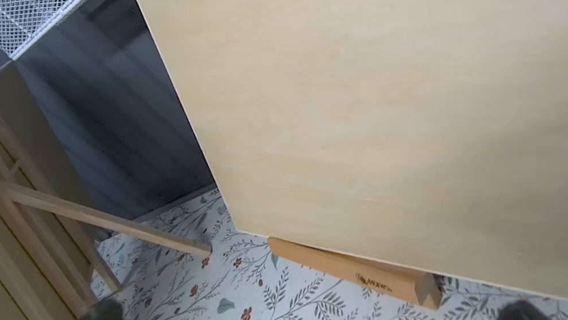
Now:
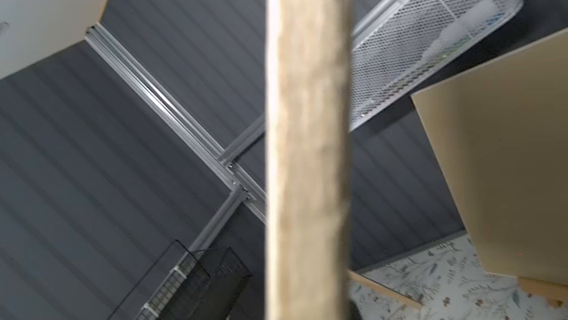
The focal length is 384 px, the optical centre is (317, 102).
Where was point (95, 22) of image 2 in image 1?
out of view
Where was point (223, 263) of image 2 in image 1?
out of view
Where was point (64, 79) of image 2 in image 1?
out of view
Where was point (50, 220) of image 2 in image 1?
out of view
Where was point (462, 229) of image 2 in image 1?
hidden
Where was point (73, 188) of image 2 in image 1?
out of view
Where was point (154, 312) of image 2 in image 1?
out of view
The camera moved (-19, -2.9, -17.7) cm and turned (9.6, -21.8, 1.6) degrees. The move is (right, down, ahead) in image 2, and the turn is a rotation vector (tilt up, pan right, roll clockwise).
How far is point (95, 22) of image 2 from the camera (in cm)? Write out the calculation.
In image 1: out of view, so can't triangulate
Depth by eye ≈ 98.6 cm
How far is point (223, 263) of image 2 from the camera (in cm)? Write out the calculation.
In image 1: out of view, so can't triangulate
Depth by eye ≈ 95.1 cm
